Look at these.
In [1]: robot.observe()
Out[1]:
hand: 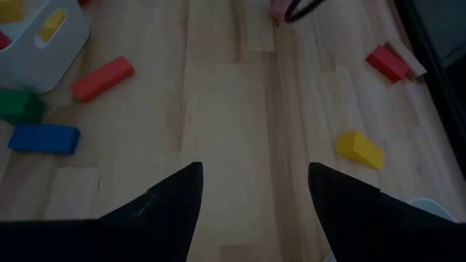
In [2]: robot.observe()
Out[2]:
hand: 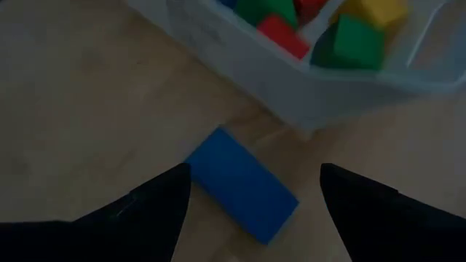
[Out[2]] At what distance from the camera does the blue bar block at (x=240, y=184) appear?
approx. 128 millimeters
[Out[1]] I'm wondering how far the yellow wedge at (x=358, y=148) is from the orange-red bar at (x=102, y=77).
approx. 335 millimeters
